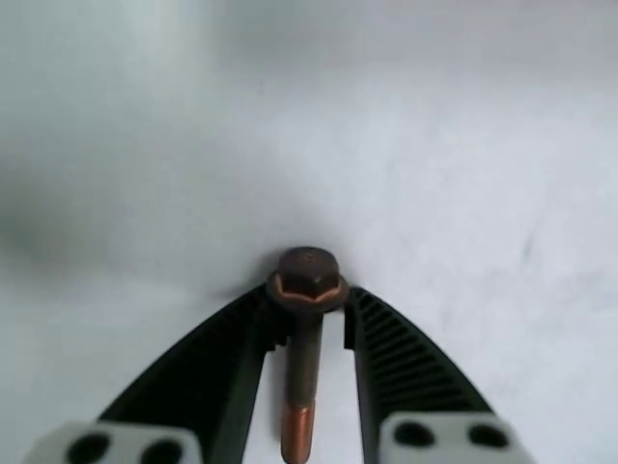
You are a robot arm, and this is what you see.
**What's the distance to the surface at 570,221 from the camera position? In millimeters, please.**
116 millimeters

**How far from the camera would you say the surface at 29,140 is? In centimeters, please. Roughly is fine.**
11 centimeters

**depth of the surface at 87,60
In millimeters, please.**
103 millimeters

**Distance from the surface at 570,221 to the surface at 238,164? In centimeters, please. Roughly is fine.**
9 centimeters

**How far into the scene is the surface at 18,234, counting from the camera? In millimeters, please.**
118 millimeters

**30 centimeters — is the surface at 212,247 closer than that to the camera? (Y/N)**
Y

